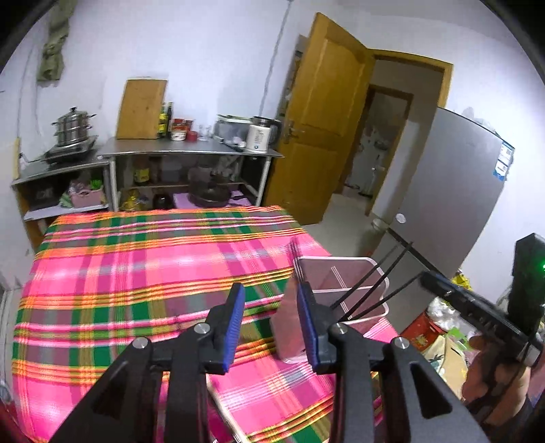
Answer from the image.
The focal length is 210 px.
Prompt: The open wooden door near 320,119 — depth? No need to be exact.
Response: 1.46 m

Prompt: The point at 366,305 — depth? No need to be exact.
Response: 0.30 m

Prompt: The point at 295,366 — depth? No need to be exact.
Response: 0.28 m

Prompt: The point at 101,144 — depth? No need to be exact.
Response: 1.01 m

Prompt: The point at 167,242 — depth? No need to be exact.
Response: 0.43 m

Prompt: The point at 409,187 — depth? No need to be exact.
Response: 0.91 m

